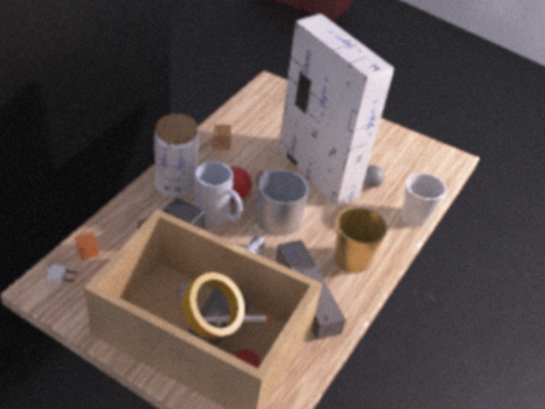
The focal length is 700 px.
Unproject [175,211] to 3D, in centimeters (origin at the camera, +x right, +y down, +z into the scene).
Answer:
(-17.6, 1.3, 124.5)

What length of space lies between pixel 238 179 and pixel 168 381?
42.3 centimetres

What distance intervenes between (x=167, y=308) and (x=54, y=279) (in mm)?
200

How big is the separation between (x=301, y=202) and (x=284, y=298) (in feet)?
0.705

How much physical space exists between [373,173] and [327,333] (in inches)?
15.16

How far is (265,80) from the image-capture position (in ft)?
5.474

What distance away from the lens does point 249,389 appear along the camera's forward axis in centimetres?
97.1

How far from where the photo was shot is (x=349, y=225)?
4.153 feet

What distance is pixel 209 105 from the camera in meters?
2.719

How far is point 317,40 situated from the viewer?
1.253 metres

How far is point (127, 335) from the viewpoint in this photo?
104.4 cm

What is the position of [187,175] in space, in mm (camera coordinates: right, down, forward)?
(-161, -55, 1314)

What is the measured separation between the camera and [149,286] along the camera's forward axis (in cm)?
118.3

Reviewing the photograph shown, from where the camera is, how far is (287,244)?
123.7cm

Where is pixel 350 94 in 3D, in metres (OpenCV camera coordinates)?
(0.131, -0.187, 1.227)

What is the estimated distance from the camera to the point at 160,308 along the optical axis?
1152 millimetres
